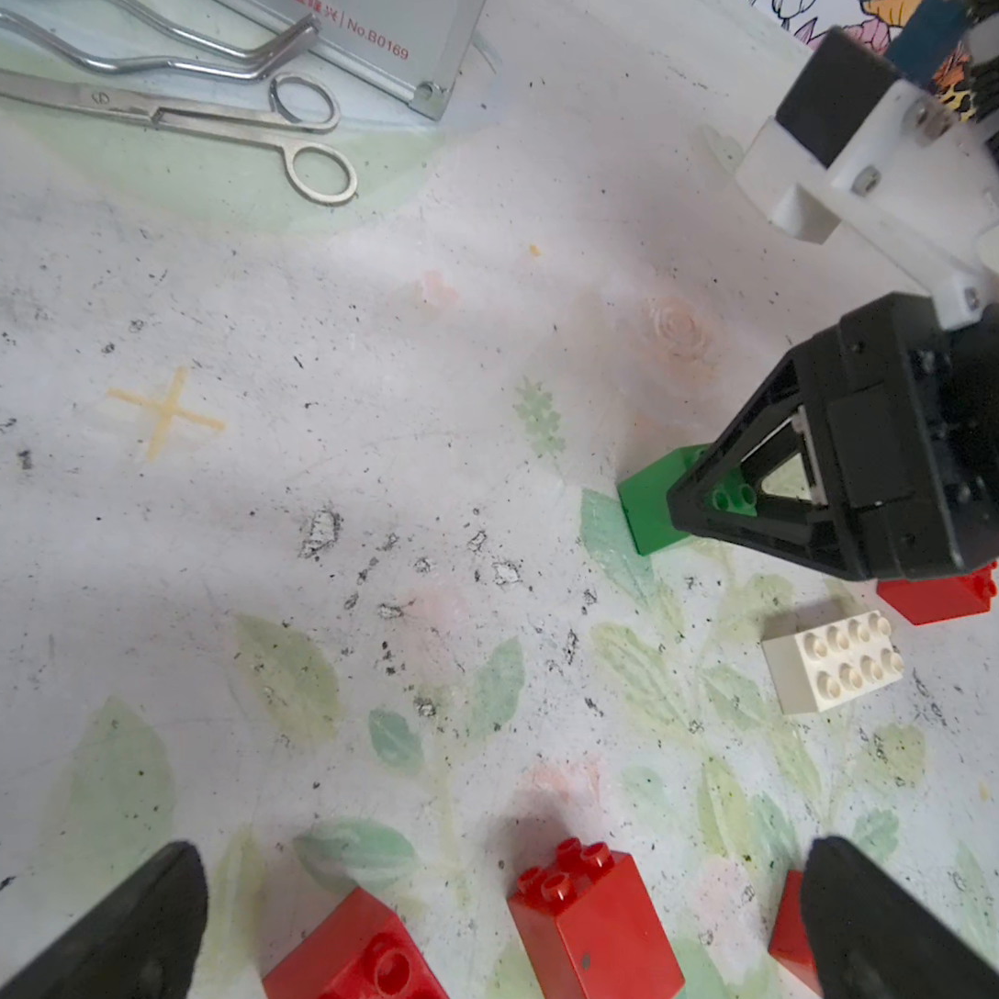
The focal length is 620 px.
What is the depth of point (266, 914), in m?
0.171
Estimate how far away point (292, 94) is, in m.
0.257
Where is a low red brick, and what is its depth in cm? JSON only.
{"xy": [360, 997], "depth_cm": 14.4}
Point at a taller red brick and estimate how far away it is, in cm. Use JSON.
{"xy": [595, 949], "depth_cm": 17.8}
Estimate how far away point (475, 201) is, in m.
0.286
